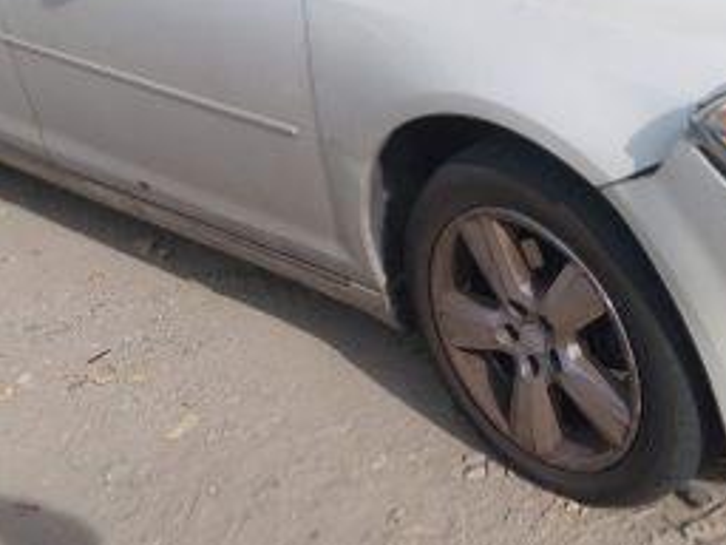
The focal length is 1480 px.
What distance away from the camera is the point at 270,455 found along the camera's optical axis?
3429 mm

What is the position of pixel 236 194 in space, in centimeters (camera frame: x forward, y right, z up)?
(349, -29, 18)

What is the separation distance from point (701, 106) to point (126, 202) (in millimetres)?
1972

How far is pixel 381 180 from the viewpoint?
3.07m

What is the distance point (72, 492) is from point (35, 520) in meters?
0.11

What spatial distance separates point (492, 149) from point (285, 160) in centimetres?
63

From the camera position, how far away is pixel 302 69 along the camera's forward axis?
10.2 ft

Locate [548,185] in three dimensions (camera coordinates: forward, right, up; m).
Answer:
(2.68, 0.34, 0.16)

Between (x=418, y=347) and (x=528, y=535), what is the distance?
799 millimetres

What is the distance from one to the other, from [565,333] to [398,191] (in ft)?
1.59

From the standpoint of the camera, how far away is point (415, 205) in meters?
3.03

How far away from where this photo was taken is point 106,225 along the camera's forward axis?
4662 millimetres

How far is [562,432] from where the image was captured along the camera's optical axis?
3.02m

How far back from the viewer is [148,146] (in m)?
3.68

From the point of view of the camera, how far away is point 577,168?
8.45 ft

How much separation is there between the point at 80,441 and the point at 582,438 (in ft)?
4.14

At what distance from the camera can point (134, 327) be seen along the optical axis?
13.3 feet

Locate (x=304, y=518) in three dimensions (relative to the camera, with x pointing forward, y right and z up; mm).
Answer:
(3211, -116, -509)
